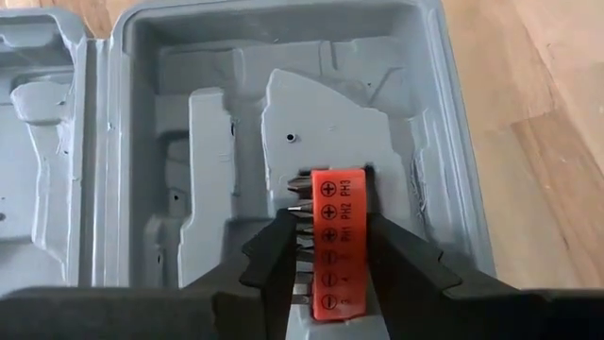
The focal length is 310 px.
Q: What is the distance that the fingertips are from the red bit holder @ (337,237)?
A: 1.8 centimeters
